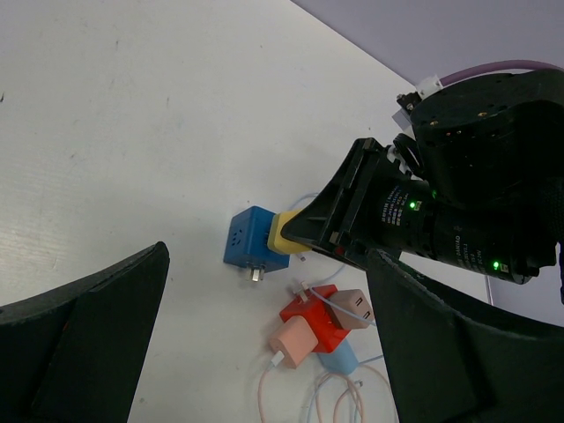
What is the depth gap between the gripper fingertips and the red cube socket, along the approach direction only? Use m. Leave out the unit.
0.09
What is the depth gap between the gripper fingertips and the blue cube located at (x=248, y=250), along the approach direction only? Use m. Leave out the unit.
0.13
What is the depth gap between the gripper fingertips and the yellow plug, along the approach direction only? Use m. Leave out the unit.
0.12
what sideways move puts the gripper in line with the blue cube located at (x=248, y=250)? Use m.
0.03 left
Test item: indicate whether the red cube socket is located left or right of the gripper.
right
